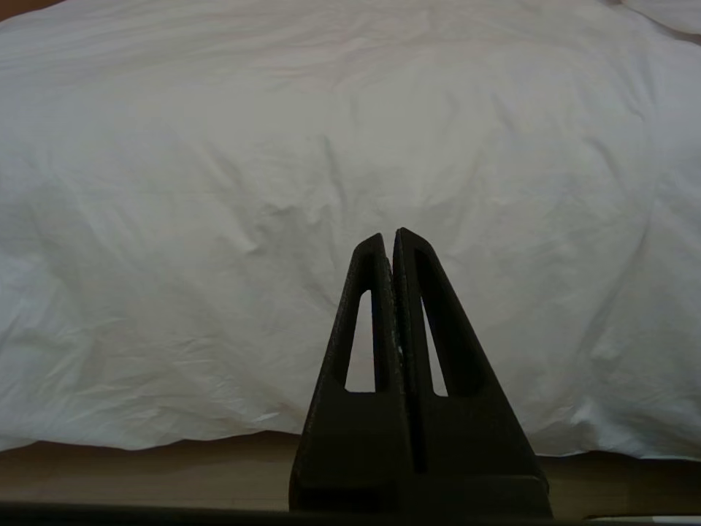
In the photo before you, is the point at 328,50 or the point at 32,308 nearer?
the point at 32,308

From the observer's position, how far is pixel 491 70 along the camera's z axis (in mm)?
519

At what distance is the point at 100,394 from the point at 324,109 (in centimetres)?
40.9

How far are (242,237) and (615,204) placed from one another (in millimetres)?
359

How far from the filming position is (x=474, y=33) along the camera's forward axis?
63.9 cm

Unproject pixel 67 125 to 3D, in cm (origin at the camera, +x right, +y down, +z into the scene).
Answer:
(-29.0, -14.1, 48.6)

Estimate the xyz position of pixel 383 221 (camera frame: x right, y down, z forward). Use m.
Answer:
(0.032, -0.040, 0.466)

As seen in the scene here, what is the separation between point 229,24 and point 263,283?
484 millimetres

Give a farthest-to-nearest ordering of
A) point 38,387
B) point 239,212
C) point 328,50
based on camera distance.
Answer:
point 328,50
point 38,387
point 239,212

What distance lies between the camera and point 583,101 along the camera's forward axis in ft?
1.567

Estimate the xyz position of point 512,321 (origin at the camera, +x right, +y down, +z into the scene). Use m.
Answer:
(0.164, 0.059, 0.481)

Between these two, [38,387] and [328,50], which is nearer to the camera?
[38,387]

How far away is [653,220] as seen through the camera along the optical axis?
1.486ft

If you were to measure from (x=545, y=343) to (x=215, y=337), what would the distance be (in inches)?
13.39

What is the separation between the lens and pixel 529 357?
491 mm

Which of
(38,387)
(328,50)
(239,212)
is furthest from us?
(328,50)

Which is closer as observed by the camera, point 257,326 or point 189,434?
point 257,326

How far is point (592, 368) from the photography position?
509 mm

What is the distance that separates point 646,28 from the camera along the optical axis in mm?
585

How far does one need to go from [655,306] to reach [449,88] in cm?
30.6

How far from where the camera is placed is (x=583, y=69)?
19.67 inches

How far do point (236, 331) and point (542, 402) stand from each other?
1.092 feet

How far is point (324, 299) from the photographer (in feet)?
1.608
